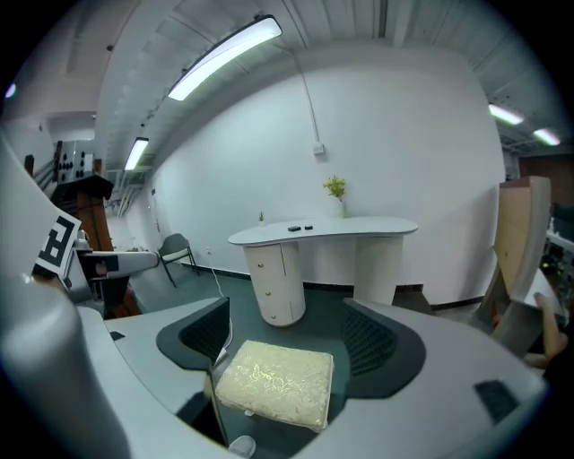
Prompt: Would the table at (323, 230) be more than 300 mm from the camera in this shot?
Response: yes

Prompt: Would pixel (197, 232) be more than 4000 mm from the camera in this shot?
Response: no

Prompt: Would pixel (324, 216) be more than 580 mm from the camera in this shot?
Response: yes

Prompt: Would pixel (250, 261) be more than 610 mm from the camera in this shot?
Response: yes

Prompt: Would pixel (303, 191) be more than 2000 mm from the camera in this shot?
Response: no

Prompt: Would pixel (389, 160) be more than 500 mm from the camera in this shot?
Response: yes

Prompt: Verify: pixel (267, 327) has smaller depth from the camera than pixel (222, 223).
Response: yes

